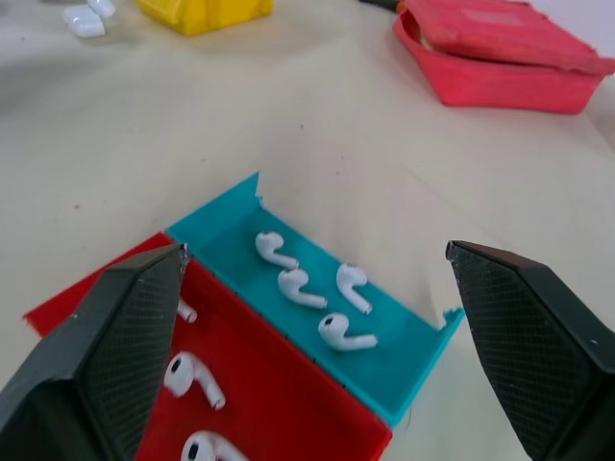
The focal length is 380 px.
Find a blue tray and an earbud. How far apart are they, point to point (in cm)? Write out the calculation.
Blue tray: pixel (232, 225), depth: about 24.4 cm
Earbud: pixel (333, 326), depth: about 18.6 cm
Offset in the image plane: about 7.9 cm
Depth offset = 24.4 - 18.6 = 5.8 cm
Total distance = sqrt(offset in the image plane^2 + depth offset^2) = sqrt(7.9^2 + 5.8^2) = 9.8 cm
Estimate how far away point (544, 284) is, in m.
0.070
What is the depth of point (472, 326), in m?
0.090
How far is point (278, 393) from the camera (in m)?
0.179
